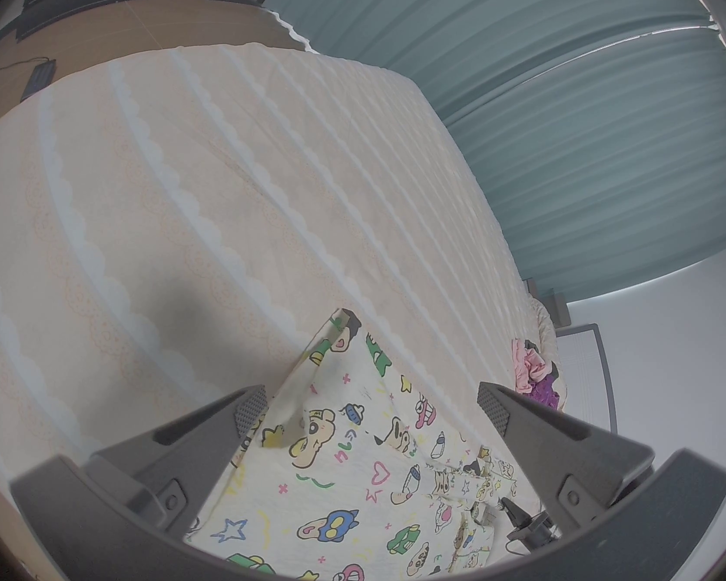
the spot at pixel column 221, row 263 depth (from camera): 0.15 m
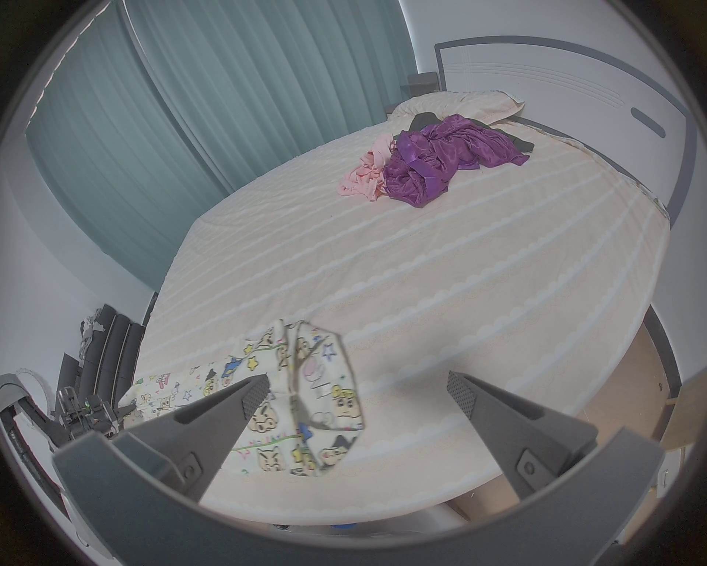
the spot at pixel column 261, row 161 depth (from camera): 1.22 m
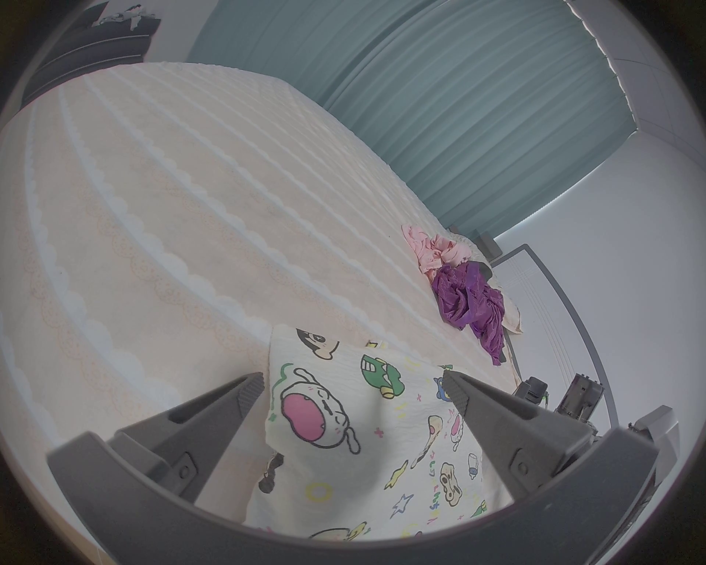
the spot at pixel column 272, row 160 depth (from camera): 0.27 m
